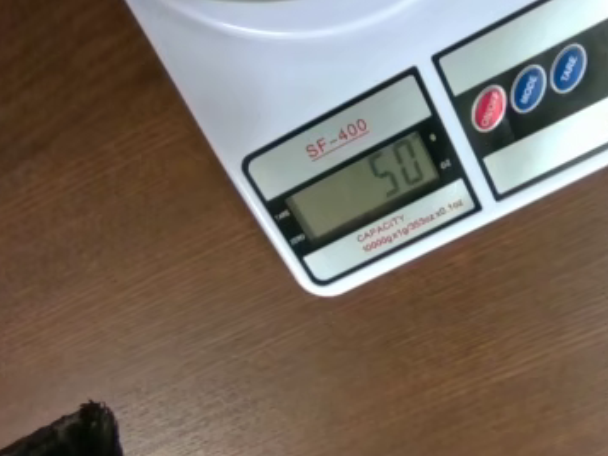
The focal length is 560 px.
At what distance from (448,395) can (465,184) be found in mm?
96

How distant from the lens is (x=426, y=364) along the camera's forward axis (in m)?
0.228

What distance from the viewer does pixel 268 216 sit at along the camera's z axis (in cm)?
20.3

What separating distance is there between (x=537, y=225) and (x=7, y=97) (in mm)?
209

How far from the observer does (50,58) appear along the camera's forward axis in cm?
22.3

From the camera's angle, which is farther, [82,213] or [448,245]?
[82,213]

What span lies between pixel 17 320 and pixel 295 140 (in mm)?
149

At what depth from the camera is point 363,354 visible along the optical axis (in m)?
0.231

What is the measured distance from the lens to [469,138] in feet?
0.611

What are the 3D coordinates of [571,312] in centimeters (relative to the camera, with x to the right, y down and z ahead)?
(10.9, 3.4, 21.2)

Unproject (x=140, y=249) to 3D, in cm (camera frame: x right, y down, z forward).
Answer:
(-6.5, 0.9, 23.6)

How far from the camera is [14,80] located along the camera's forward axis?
0.227 m

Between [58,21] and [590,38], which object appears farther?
[58,21]

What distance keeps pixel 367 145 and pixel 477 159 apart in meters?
0.039

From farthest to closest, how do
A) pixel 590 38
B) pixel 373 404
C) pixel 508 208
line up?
pixel 373 404 > pixel 508 208 > pixel 590 38

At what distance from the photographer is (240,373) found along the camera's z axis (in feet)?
0.794

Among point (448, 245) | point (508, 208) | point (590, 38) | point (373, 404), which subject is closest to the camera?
point (590, 38)

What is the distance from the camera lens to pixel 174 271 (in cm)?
23.5

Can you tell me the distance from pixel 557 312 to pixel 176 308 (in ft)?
0.518

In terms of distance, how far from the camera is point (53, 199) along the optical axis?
237mm

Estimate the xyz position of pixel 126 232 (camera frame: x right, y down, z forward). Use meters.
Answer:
(-0.070, 0.002, 0.235)

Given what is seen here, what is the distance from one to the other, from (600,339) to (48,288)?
23.1 cm

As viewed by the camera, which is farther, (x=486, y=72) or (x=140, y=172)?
(x=140, y=172)
